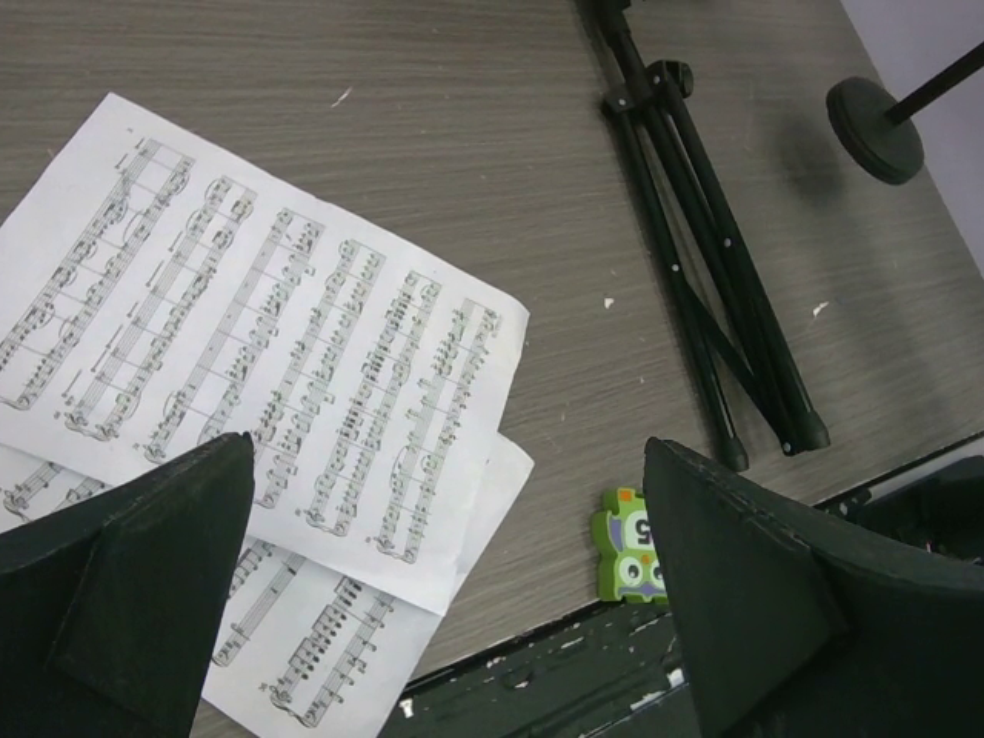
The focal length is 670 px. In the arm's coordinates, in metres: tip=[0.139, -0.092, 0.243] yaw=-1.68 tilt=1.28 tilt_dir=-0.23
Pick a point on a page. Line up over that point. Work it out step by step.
Page: at (179, 306)
Spot straight below the gripper: (282, 559)
Gap right in the picture ≈ -0.071 m
Gap up in the picture ≈ 0.132 m
Picture right, in the arm's axes = (cos(yaw), sin(yaw)) = (cos(-1.68), sin(-1.68)) = (-0.109, -0.994)
Picture up, in the arm's axes = (-sin(yaw), cos(yaw)) = (0.994, -0.109)
Move = gap right × picture right + gap up × picture up = -0.071 × (-0.109, -0.994) + 0.132 × (0.994, -0.109) = (0.139, 0.056) m
Goal = tip + move = (0.139, -0.092) + (0.139, 0.056) = (0.278, -0.036) m
Distance to move = √(0.139² + 0.056²) = 0.150 m
Lined up to begin with (within 0.02 m)? 0.150 ≥ 0.02, so no
